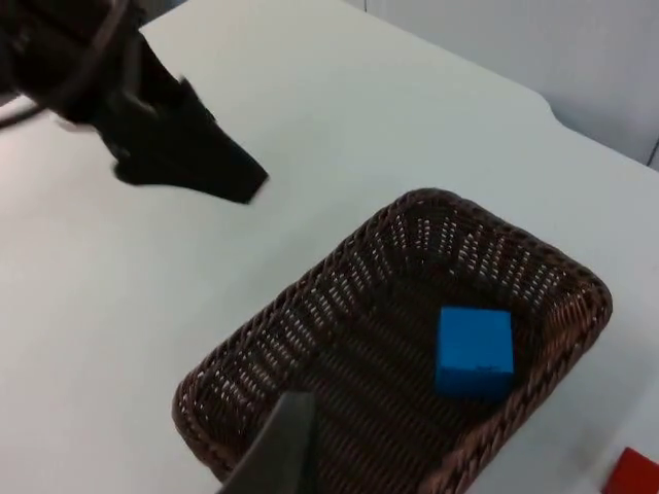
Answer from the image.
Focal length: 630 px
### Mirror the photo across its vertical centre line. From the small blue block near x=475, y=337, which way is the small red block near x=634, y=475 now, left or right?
Left

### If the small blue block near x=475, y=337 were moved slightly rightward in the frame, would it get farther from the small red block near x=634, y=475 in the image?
No

